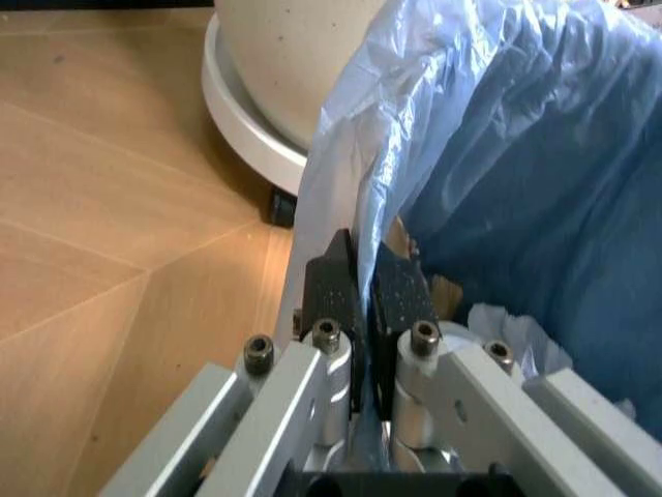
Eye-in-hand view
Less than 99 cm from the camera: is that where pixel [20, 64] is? Yes
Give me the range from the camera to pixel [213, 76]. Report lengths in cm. 45.5
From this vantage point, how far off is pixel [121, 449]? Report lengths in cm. 32.2
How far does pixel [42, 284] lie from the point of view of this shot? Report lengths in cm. 35.8
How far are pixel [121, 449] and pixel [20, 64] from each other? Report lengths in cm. 43.3
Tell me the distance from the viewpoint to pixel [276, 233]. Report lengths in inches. 20.0
